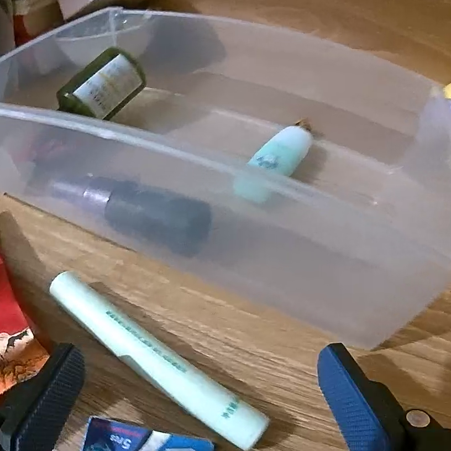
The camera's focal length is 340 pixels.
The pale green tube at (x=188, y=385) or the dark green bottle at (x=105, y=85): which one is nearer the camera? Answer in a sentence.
I'd say the pale green tube.
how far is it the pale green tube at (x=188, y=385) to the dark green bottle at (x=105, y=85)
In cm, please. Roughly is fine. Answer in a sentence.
They're about 18 cm apart.
